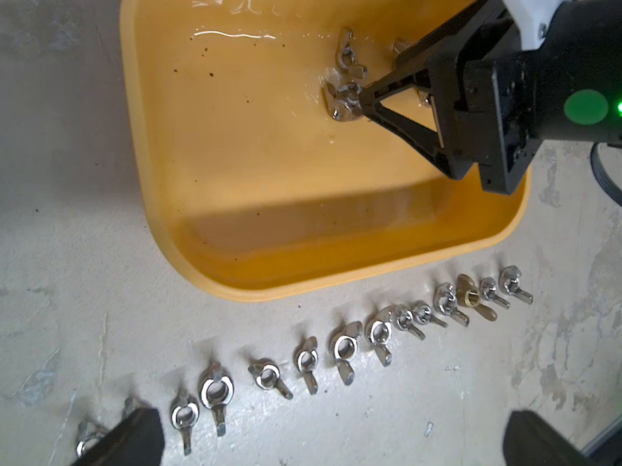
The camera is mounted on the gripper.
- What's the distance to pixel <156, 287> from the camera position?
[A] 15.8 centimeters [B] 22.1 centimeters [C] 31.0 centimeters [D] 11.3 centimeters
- [B]
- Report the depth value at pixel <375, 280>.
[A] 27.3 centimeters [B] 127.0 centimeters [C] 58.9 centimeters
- [A]
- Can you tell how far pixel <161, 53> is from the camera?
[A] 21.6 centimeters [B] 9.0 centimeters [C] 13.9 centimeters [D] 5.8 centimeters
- [A]
